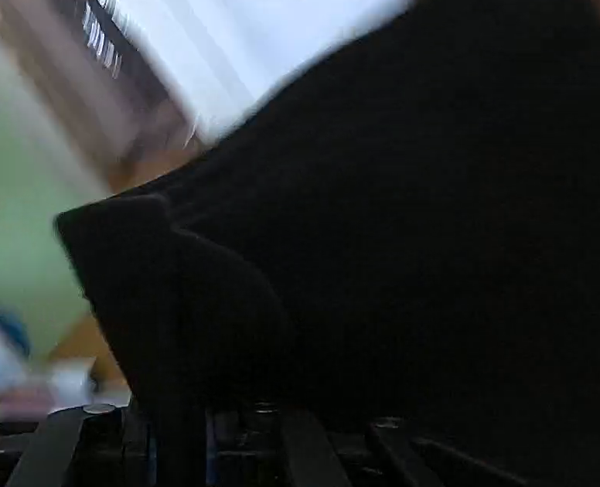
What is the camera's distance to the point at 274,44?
1655 mm

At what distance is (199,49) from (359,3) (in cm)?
59.7

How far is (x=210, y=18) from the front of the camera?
169.2 centimetres

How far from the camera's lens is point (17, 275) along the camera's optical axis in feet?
3.37

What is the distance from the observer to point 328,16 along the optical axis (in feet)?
4.97

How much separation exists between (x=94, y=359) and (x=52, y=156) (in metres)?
0.52

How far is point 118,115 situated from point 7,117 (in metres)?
1.33

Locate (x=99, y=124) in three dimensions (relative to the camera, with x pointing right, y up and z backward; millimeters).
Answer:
(-863, 528, -2380)

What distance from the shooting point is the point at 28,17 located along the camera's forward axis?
6.962ft

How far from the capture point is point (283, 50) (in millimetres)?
1657

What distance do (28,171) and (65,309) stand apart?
304mm

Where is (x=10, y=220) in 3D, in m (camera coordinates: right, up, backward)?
(-0.570, 0.046, -1.044)

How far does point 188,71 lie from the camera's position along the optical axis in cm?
186.3

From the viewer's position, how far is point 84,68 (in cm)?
228.0

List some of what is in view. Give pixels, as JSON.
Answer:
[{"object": "black garment", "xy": [477, 212]}]
